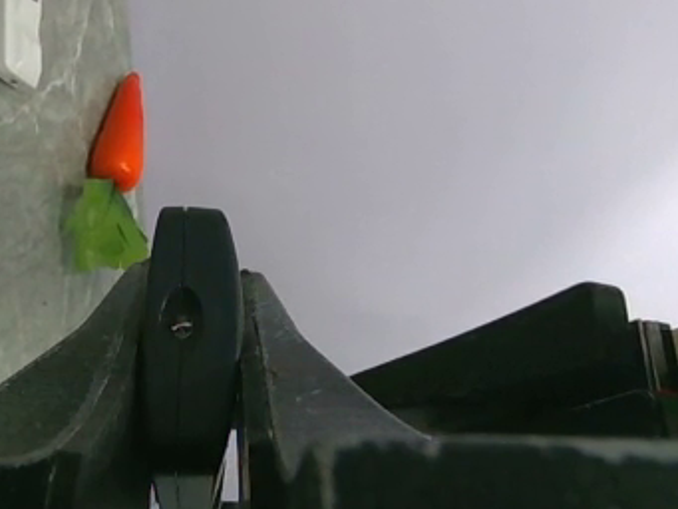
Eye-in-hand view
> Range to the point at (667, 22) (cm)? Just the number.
81
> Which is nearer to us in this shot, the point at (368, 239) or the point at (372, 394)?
point at (372, 394)
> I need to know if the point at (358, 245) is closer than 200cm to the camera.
Yes
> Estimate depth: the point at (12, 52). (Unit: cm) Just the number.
47
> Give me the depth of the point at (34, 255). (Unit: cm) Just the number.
52
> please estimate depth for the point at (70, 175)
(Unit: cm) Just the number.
60
